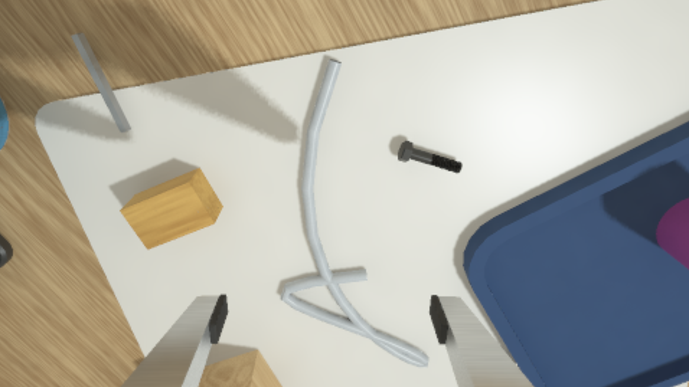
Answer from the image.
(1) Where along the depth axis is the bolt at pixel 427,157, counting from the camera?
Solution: 0.206 m, roughly.
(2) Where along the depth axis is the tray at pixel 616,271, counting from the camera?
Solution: 0.243 m, roughly.
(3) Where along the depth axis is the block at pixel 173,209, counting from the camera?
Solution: 0.203 m, roughly.
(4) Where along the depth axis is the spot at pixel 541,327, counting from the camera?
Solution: 0.260 m, roughly.
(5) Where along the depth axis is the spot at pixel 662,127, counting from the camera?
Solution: 0.210 m, roughly.
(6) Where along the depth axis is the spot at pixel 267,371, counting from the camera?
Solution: 0.268 m, roughly.
